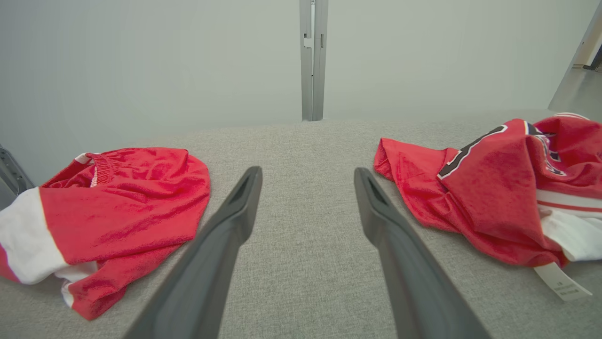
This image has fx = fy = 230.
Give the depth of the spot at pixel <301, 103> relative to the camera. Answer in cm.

About 76.7 cm

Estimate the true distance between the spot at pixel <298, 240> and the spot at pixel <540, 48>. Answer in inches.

About 44.1 in

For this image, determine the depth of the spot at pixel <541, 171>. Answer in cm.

About 18.0 cm

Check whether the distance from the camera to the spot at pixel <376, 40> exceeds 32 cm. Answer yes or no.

Yes

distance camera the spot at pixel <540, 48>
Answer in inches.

About 30.0 in

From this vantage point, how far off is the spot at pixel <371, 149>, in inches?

About 14.0 in

